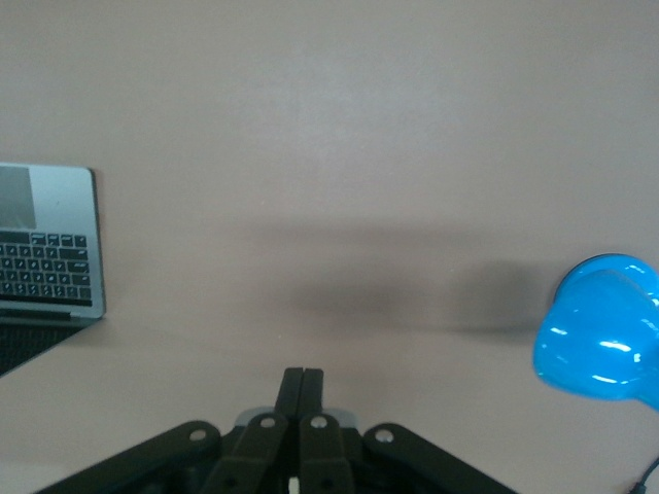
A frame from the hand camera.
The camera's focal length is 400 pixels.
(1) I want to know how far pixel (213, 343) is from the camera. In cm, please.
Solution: Looks like 57.5 centimetres.
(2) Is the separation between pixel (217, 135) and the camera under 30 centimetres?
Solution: No
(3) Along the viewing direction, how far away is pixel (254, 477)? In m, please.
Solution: 0.088 metres or so.
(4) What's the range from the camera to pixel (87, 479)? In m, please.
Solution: About 0.093 metres.
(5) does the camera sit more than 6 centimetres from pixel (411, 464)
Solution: Yes
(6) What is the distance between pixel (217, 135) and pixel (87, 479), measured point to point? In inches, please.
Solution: ~18.6 inches
